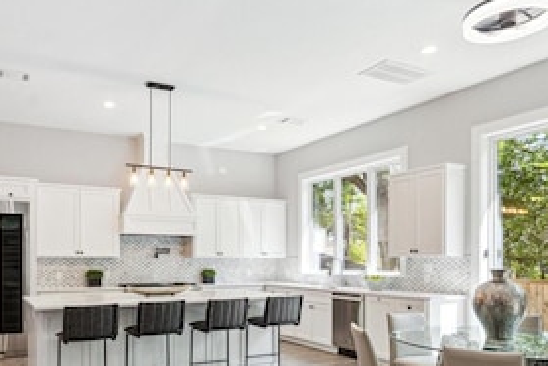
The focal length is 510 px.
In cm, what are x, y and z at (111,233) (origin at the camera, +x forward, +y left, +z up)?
(696, 228, -73)

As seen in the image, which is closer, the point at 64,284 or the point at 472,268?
the point at 472,268

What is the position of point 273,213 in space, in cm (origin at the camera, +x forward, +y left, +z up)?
(861, 5, -56)

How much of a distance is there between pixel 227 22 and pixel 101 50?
125 centimetres

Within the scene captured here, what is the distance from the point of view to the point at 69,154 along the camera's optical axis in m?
7.24

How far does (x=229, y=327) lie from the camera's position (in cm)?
476

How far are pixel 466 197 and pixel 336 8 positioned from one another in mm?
2755

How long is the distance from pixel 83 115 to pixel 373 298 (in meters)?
4.29

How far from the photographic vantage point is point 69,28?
4269 mm

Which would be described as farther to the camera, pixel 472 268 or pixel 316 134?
pixel 316 134

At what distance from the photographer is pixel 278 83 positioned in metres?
5.65

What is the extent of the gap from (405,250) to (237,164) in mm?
3701

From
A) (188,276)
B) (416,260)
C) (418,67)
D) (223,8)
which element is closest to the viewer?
(223,8)

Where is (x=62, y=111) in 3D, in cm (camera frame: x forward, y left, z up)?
(642, 265, 85)

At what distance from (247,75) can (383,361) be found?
3.54m

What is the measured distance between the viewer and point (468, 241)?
5.66m

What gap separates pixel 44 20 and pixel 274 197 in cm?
551

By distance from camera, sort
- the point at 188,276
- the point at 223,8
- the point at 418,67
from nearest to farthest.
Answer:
the point at 223,8 < the point at 418,67 < the point at 188,276

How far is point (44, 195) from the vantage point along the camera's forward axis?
6.52m

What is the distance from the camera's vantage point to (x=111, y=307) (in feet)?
13.6

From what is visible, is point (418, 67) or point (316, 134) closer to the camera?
point (418, 67)

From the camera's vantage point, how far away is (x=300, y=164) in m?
8.63

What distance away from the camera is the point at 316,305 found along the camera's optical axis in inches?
277
